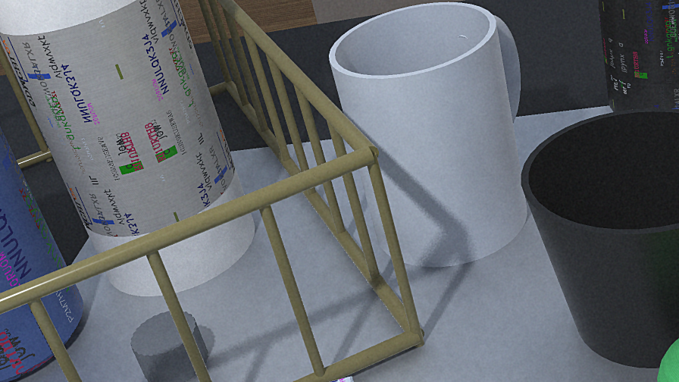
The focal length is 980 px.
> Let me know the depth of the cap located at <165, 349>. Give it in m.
0.450 m
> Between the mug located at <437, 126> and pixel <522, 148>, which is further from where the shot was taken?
pixel <522, 148>
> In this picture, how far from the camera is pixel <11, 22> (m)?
0.447 m
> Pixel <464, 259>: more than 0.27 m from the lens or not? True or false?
true
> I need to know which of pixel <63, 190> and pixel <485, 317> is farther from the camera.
pixel <63, 190>
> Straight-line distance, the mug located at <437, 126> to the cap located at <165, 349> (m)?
0.161 m
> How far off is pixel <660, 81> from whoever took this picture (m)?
0.519 m
